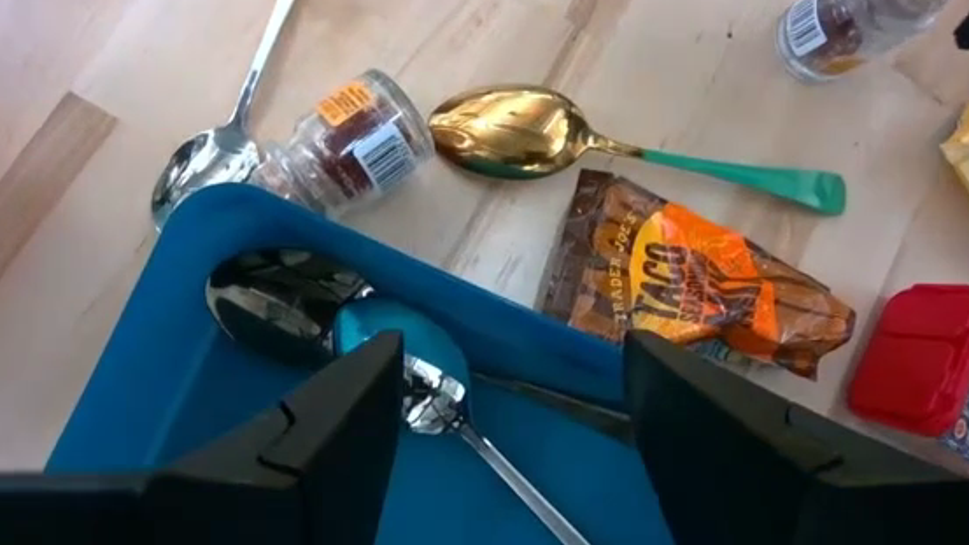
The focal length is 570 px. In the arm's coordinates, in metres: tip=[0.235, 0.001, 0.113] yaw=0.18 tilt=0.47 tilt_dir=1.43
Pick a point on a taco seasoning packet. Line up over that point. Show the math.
Taco seasoning packet: pixel (656, 272)
Spot straight below the gripper: (452, 331)
Error right in the image ≈ 0.086 m
Error up in the image ≈ 0.023 m
Image right, in the arm's axes = (cos(yaw), sin(yaw)) = (cos(0.18), sin(0.18)) = (0.984, 0.179)
Image up, in the arm's axes = (-sin(yaw), cos(yaw)) = (-0.179, 0.984)
Move = error right × image right + error up × image up = 0.086 × (0.984, 0.179) + 0.023 × (-0.179, 0.984) = (0.081, 0.038) m
New position = tip + move = (0.235, 0.001) + (0.081, 0.038) = (0.316, 0.039) m
Distance to move = √(0.081² + 0.038²) = 0.089 m
Lined up to begin with (within 0.02 m)? 0.089 ≥ 0.02, so no
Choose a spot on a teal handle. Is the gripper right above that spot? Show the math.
Teal handle: pixel (815, 188)
Spot straight below the gripper: (452, 331)
Error right in the image ≈ 0.172 m
Error up in the image ≈ 0.062 m
Image right, in the arm's axes = (cos(yaw), sin(yaw)) = (cos(0.18), sin(0.18)) = (0.984, 0.179)
Image up, in the arm's axes = (-sin(yaw), cos(yaw)) = (-0.179, 0.984)
Move = error right × image right + error up × image up = 0.172 × (0.984, 0.179) + 0.062 × (-0.179, 0.984) = (0.158, 0.092) m
New position = tip + move = (0.235, 0.001) + (0.158, 0.092) = (0.393, 0.093) m
Distance to move = √(0.158² + 0.092²) = 0.183 m
Lined up (within 0.02 m)? 0.183 ≥ 0.02, so no
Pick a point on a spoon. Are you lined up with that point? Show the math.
Spoon: pixel (510, 130)
Spot straight below the gripper: (452, 331)
Error right in the image ≈ 0.026 m
Error up in the image ≈ 0.081 m
Image right, in the arm's axes = (cos(yaw), sin(yaw)) = (cos(0.18), sin(0.18)) = (0.984, 0.179)
Image up, in the arm's axes = (-sin(yaw), cos(yaw)) = (-0.179, 0.984)
Move = error right × image right + error up × image up = 0.026 × (0.984, 0.179) + 0.081 × (-0.179, 0.984) = (0.011, 0.084) m
New position = tip + move = (0.235, 0.001) + (0.011, 0.084) = (0.246, 0.085) m
Distance to move = √(0.011² + 0.084²) = 0.085 m
Lined up (within 0.02 m)? 0.085 ≥ 0.02, so no
